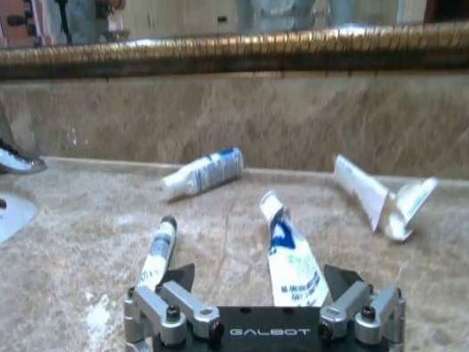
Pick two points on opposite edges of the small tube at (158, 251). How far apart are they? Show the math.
True size ≈ 2.1 cm
Edge pixels: (150, 249), (170, 256)
Apparent size = √((170 - 150)² + (256 - 249)²) = 21 px
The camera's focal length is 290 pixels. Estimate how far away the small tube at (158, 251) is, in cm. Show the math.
Depth = focal length × true size / apparent size = 290 × 2.1 / 21 = 29.0 cm
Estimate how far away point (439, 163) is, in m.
0.459
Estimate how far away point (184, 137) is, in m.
0.560
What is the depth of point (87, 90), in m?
0.592
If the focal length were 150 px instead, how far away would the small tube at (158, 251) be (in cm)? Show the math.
Depth = focal length × true size / apparent size = 150 × 2.1 / 21 = 15.0 cm
